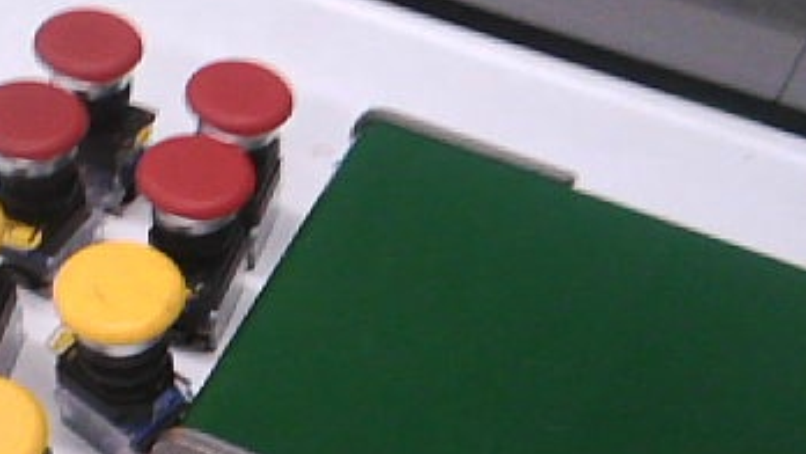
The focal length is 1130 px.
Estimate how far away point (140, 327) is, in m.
0.326
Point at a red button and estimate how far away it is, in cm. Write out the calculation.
Position in the image: (239, 96)
Endpoints: (188, 98), (292, 98)
Size in the image = 292 − 188 = 104 px
True size ≈ 3.6 cm
Distance = focal length × true size / size in the image = 1130 × 3.6 / 104 = 39.1 cm
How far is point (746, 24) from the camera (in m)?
0.521
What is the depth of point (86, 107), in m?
0.409
